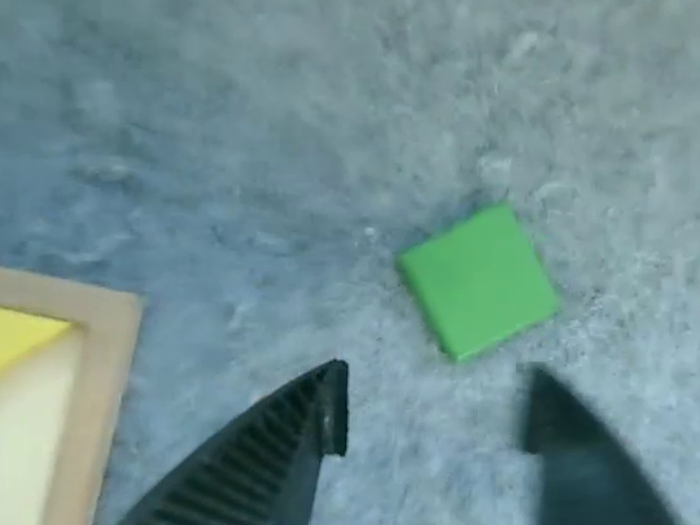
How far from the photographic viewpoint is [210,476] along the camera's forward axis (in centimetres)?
9.0

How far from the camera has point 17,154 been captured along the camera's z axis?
17.5 centimetres

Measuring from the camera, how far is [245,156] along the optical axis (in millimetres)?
176

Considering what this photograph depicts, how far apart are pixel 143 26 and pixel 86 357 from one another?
0.320 ft

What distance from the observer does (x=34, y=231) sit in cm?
17.3

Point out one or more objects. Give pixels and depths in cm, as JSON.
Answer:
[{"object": "green square", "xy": [478, 283], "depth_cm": 16.7}]

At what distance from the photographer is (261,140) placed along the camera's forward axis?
0.578ft

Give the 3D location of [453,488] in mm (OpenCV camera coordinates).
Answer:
(30, 66, 168)

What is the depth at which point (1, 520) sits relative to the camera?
0.165 m

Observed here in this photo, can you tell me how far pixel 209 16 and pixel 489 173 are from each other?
0.096m

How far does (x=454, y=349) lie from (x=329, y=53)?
0.096m

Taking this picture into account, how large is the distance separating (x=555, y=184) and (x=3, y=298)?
0.160 m

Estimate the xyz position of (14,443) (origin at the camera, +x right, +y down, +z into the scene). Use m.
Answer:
(-0.092, 0.050, 0.166)

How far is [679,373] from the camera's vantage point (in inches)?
6.74

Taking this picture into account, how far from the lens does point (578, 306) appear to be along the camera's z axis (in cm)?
17.3
